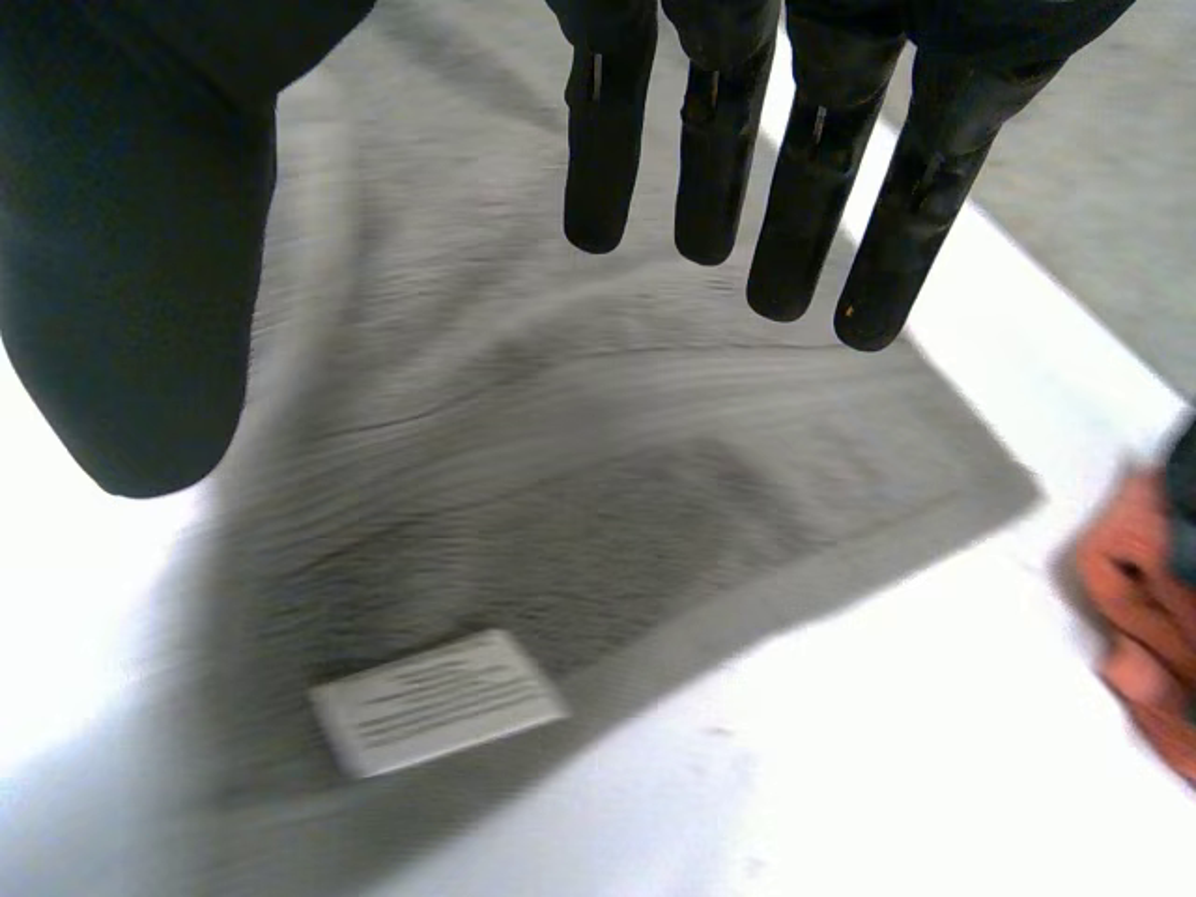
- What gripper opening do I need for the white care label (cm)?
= 2.4
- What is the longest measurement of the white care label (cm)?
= 5.3
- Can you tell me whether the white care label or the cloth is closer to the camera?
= white care label
